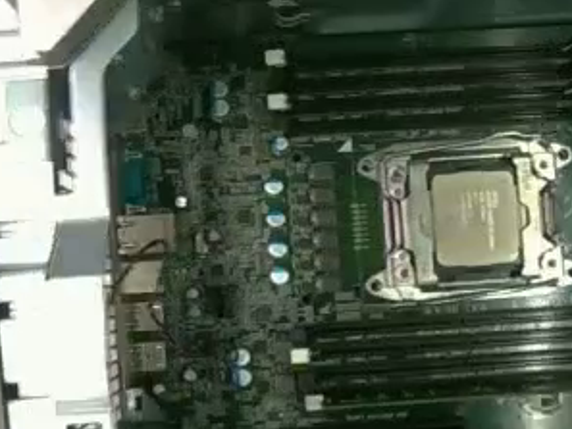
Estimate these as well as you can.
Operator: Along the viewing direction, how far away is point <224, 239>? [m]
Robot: About 0.356 m from the camera.
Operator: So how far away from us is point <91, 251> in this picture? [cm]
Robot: That's 20.9 cm.
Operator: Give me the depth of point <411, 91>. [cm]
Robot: Roughly 36.8 cm.
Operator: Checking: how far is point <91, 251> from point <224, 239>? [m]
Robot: ~0.149 m
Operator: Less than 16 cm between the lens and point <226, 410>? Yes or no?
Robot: no
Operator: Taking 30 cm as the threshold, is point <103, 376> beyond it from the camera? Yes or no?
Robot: no
